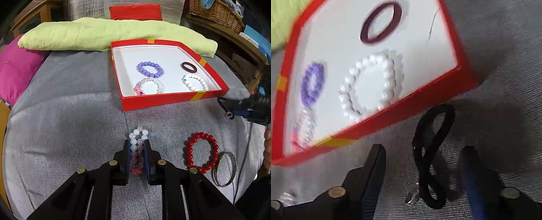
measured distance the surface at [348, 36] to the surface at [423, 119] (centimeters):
16
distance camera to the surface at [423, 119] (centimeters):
15
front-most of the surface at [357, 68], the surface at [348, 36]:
surface at [357, 68]
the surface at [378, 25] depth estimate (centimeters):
22
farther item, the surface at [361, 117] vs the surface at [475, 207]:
surface at [361, 117]
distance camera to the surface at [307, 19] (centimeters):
36
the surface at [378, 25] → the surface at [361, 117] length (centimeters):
10
